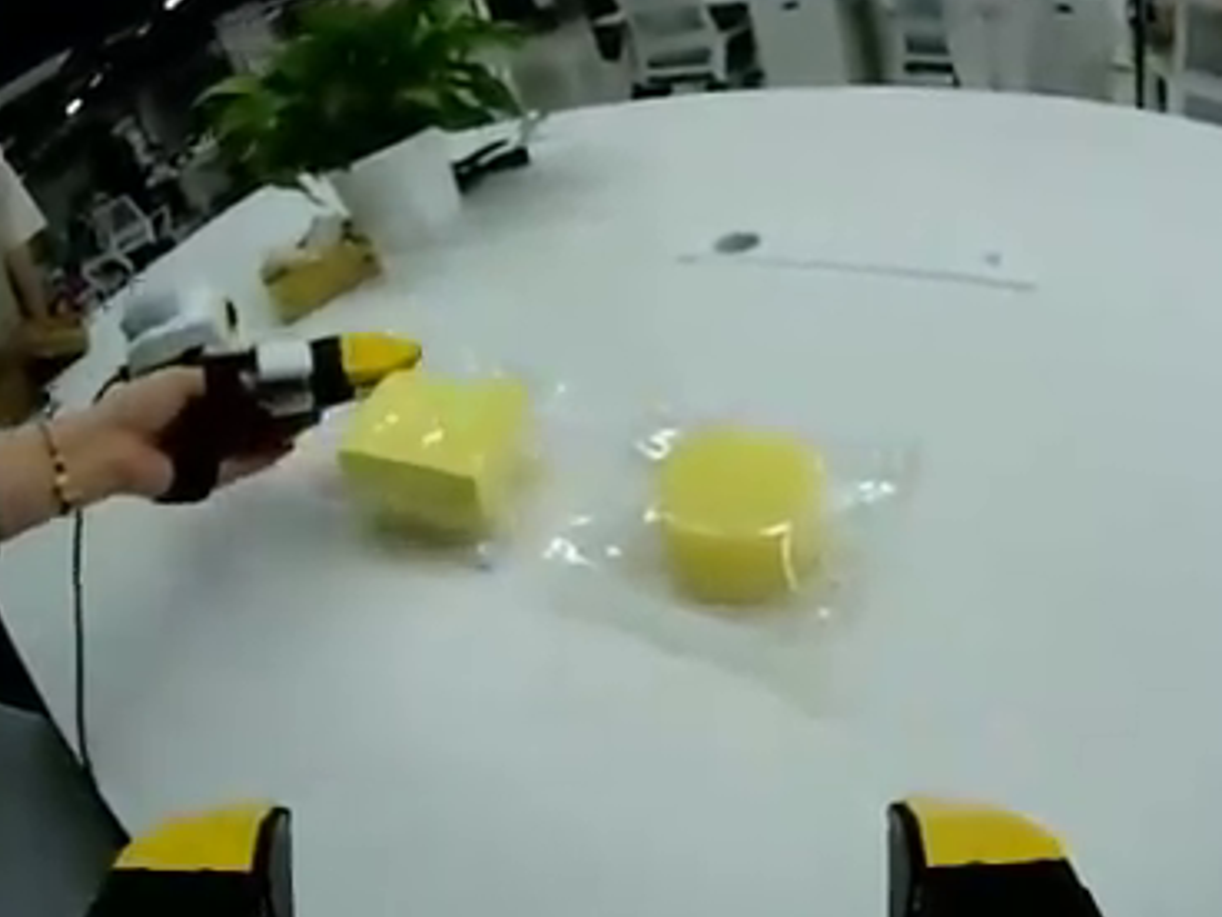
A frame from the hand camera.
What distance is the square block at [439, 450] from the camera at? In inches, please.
Its depth is about 14.6 inches.

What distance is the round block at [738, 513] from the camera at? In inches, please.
Its depth is about 11.4 inches.

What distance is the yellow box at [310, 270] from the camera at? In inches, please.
Its depth is about 28.4 inches.

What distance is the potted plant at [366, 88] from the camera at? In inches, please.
Its depth is about 25.5 inches.

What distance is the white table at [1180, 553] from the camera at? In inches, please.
Its depth is about 9.4 inches.

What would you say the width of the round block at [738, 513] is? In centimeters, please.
Looks like 7.3 centimeters.

